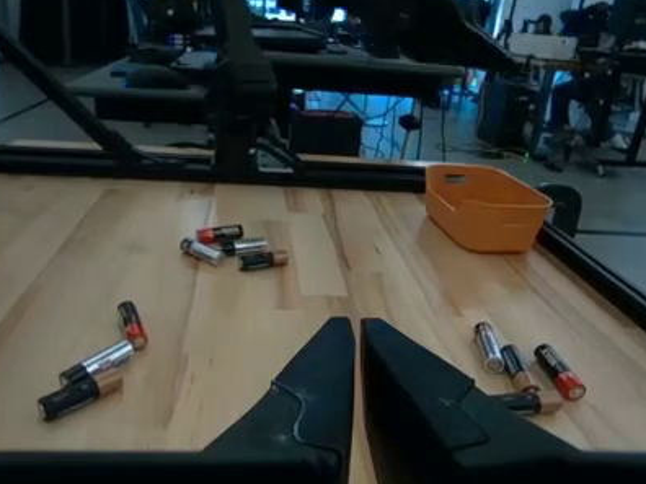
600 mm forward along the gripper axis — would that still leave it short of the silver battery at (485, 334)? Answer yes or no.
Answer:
No.
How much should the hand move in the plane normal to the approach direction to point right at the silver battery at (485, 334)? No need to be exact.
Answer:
Shift 13 cm to the right and 15 cm down.
